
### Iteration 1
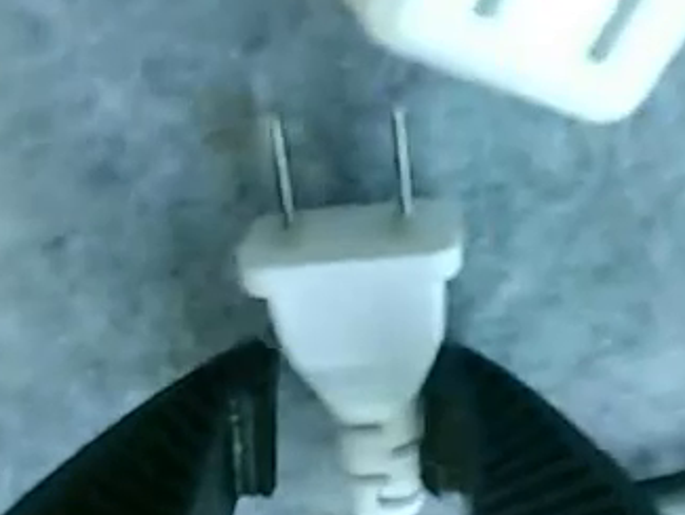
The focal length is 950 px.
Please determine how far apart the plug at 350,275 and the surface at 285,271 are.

It comes to 0.3 in.

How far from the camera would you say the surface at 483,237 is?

Estimated at 4.3 in.

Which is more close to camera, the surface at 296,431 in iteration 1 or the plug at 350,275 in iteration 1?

The plug at 350,275 in iteration 1 is the nearer one.


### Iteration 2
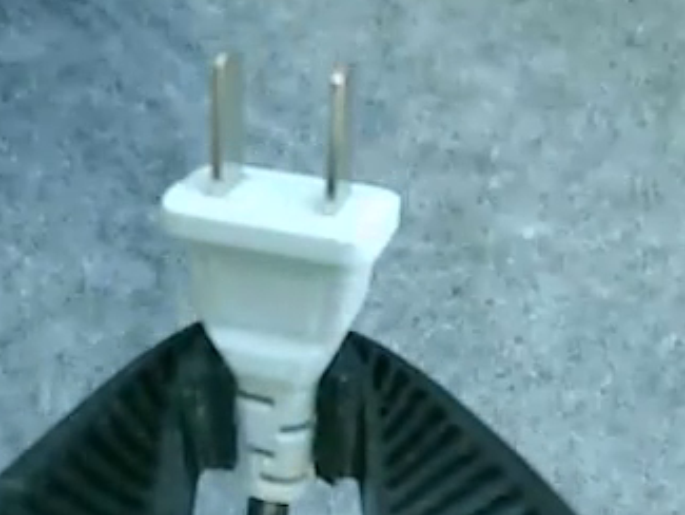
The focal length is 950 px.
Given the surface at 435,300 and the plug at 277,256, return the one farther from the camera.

The surface at 435,300 is further.

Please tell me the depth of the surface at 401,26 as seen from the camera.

Approximately 7.4 in.

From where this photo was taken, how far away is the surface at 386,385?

4.6 in, roughly.

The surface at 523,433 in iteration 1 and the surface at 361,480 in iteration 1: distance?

My estimate is 1.0 in.

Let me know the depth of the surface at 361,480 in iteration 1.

I'd estimate 4.8 in.

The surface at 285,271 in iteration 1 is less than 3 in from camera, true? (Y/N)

N

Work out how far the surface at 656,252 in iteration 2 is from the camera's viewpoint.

I'd estimate 7.7 in.

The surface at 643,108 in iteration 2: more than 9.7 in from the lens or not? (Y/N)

N

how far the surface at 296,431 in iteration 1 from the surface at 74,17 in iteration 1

Estimated: 2.4 in.

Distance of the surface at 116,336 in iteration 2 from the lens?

Somewhere near 7.1 in.

